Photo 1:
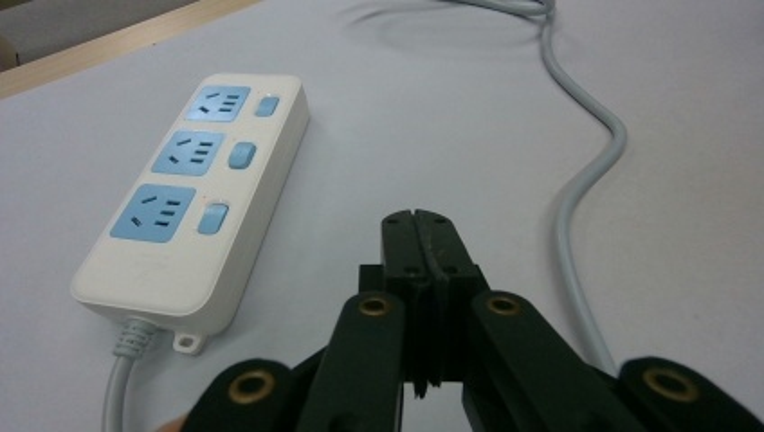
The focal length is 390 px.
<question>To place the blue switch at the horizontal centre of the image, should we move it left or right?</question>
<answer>Right.</answer>
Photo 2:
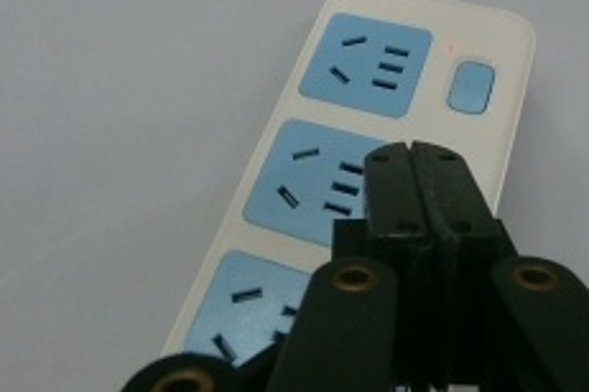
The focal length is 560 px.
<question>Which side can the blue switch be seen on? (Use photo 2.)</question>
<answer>Right.</answer>
